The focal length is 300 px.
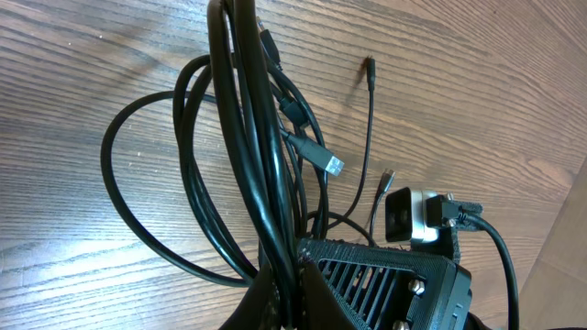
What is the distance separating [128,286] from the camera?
0.269 meters

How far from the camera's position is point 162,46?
0.223 metres

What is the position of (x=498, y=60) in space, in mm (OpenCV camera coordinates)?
(288, -149, 416)

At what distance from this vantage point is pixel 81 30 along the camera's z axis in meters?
0.198

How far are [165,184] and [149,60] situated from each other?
102 mm

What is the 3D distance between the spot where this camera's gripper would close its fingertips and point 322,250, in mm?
61

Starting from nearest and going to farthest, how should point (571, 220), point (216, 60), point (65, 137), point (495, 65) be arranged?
1. point (216, 60)
2. point (65, 137)
3. point (495, 65)
4. point (571, 220)

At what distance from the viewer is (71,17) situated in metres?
0.194

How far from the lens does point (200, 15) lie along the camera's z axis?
0.228 metres

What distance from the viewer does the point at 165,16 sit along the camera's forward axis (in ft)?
0.714

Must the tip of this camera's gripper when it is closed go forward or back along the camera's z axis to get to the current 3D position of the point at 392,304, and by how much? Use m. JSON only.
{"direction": "forward", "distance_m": 0.052}

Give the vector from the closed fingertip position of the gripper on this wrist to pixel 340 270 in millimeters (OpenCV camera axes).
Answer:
(25, 20, 58)

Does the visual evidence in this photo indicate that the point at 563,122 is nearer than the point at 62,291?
No

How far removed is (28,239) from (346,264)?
237 mm

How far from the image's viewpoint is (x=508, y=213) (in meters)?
0.580

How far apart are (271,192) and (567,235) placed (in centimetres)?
89.7

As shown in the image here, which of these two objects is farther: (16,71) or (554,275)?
(554,275)

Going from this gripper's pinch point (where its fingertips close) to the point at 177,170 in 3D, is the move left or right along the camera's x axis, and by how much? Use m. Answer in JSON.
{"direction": "left", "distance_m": 0.100}

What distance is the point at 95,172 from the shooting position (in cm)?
22.9

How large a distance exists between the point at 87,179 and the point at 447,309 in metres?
0.254

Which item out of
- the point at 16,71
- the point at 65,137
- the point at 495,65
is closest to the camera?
the point at 16,71

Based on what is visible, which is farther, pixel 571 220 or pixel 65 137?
pixel 571 220

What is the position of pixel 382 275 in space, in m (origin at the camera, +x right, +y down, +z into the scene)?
(0.045, 0.056, 0.151)

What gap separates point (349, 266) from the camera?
15.2 cm

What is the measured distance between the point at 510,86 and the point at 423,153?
0.632 ft

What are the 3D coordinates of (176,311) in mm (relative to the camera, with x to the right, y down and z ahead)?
(-120, 148, 300)

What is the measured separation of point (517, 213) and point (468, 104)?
1.087 ft
